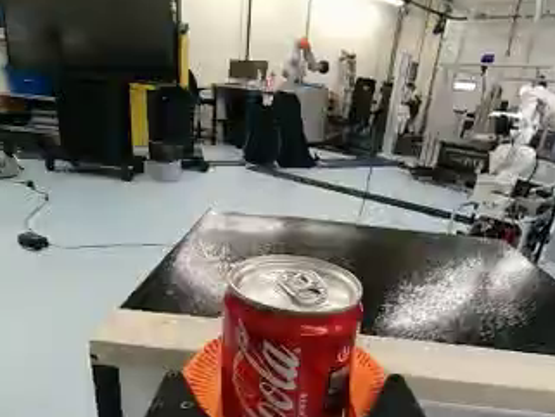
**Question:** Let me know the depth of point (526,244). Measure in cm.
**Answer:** 272 cm from the camera.

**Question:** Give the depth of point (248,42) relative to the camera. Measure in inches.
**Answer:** Roughly 296 in.

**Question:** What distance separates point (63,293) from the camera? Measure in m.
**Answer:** It's about 1.94 m away.

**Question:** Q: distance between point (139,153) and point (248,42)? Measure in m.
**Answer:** roughly 3.45 m

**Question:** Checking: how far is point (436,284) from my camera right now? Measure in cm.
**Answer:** The depth is 46 cm.

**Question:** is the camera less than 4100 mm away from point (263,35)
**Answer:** No.

